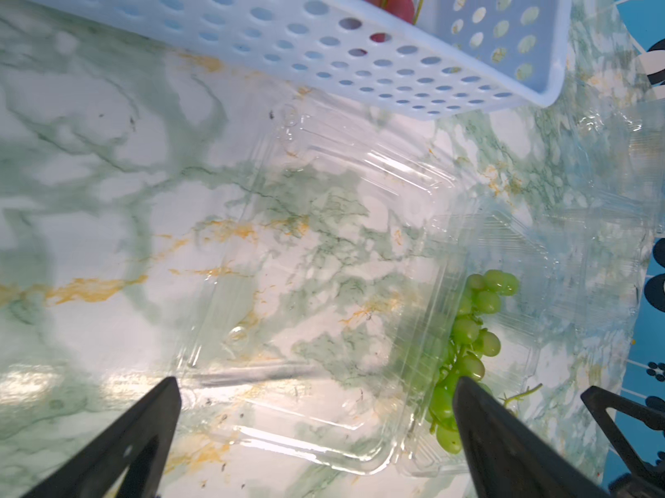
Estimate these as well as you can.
Compute the distance between the fingertips and the pale blue perforated basket at x=410, y=69. Answer: approx. 14.0 centimeters
